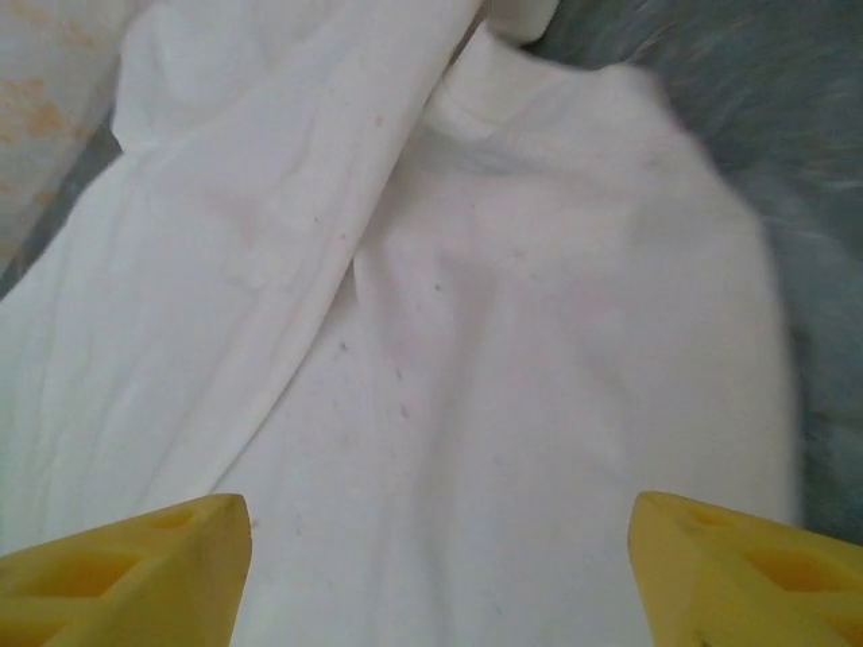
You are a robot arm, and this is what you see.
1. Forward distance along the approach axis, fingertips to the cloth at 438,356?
0.126 metres.
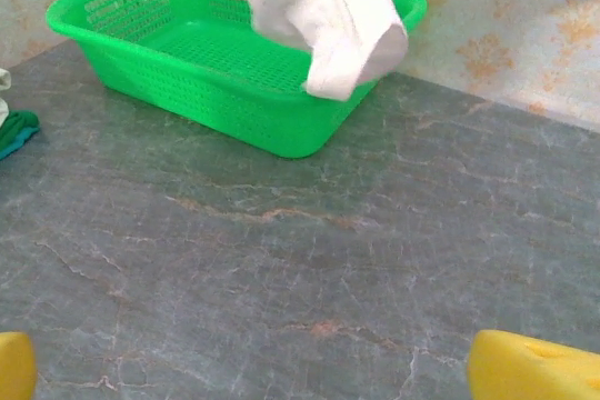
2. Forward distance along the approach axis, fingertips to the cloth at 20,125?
0.373 metres.
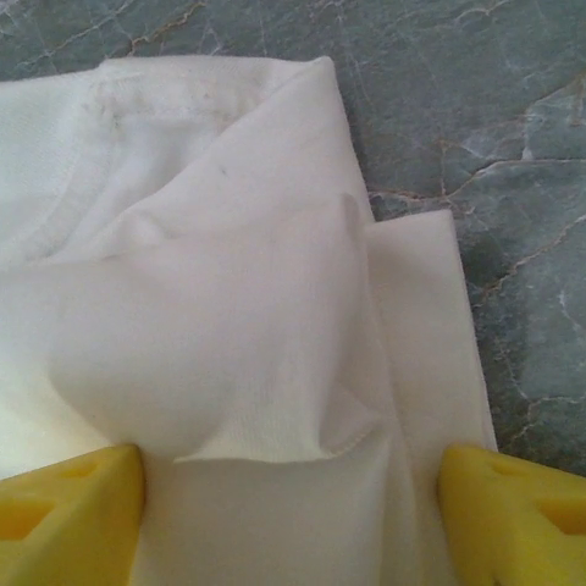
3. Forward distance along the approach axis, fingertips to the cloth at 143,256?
0.016 metres.
